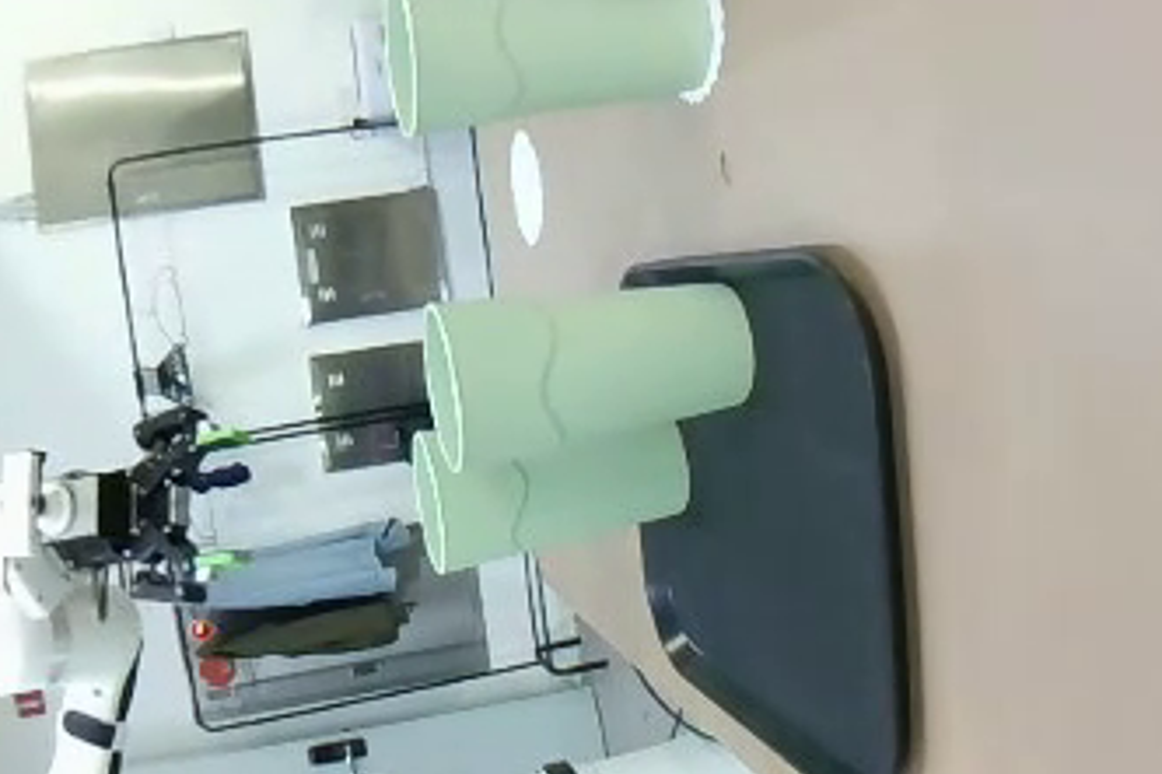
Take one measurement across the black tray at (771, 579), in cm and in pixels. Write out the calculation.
Actual span ≈ 26.6 cm
Edges: (755, 253), (790, 759)
Span in the image = √((790 − 755)² + (759 − 253)²) = 507 px
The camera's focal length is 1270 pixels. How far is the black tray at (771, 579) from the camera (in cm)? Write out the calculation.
Distance from the camera = focal length × actual span / span in the image = 1270 × 26.6 / 507 = 66.6 cm
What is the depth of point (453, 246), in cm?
437.3
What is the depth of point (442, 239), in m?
4.367
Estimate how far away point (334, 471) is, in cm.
437.5
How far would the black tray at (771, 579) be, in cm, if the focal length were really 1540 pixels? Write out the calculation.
Distance from the camera = focal length × actual span / span in the image = 1540 × 26.6 / 507 = 80.8 cm
